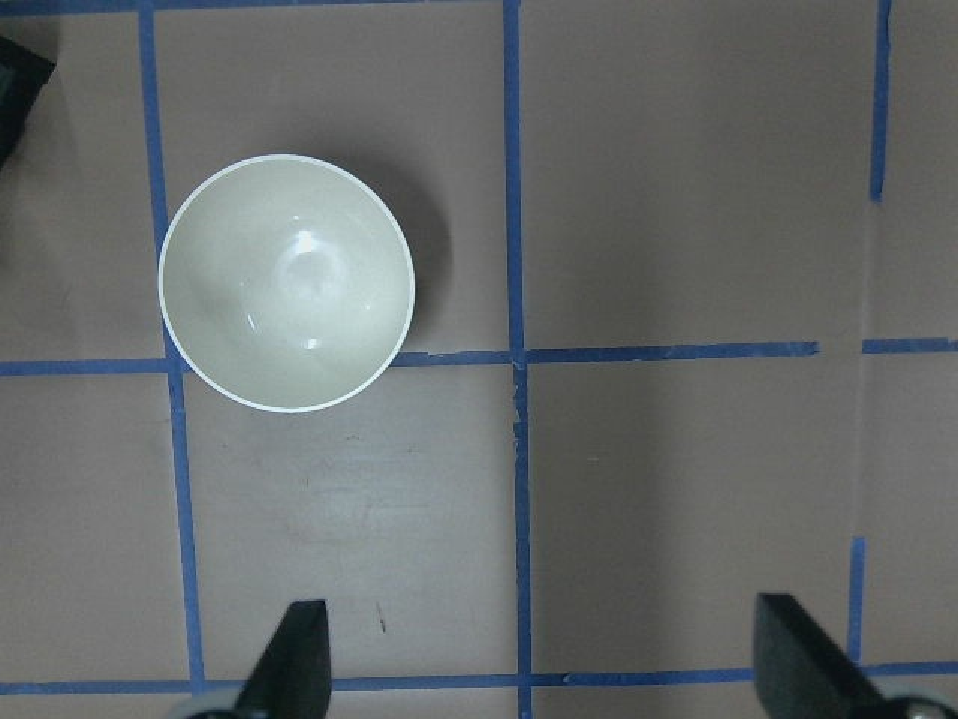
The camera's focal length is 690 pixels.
- to point at the bowl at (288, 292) how must the gripper move in left right and up down
Give it in centimetres. Tell me briefly.
- Roughly 14.9 centimeters left and 6.9 centimeters up.
- What distance along the pointing axis separates the jaws from the bowl in centimetres? Tell me briefly.
- 32.7 centimeters along the approach axis.
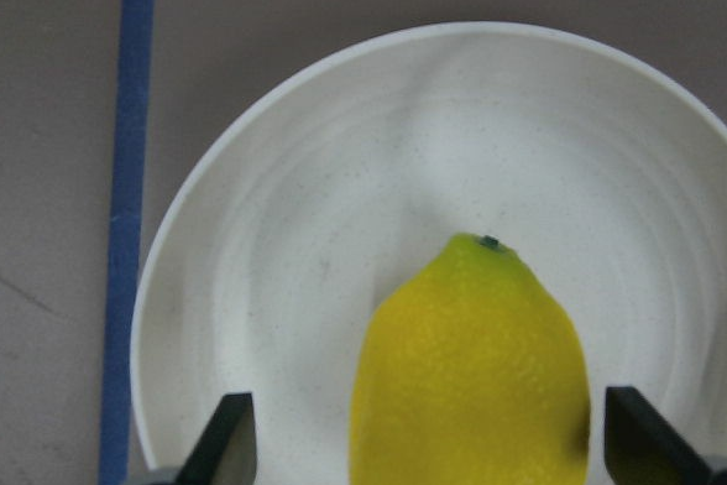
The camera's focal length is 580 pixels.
- to point at the bowl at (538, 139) how must the gripper move in left right and up down
Give it in centimetres. Tell me briefly.
- Roughly 3.7 centimeters right and 7.3 centimeters up.
- What distance along the pointing axis separates the jaws from the bowl in centimetres? Tell me briefly.
- 3.0 centimeters along the approach axis.
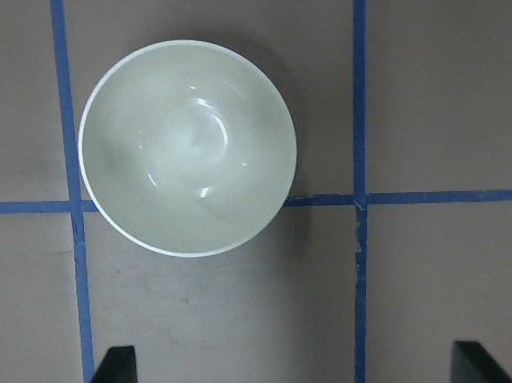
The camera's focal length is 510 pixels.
- to point at the bowl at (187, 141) how must the gripper move in left right and up down
Give it in centimetres. Tell me briefly.
- Roughly 6.7 centimeters left and 5.1 centimeters up.
- What distance along the pointing axis separates the jaws from the bowl in centimetres? Tell me briefly.
- 27.2 centimeters along the approach axis.
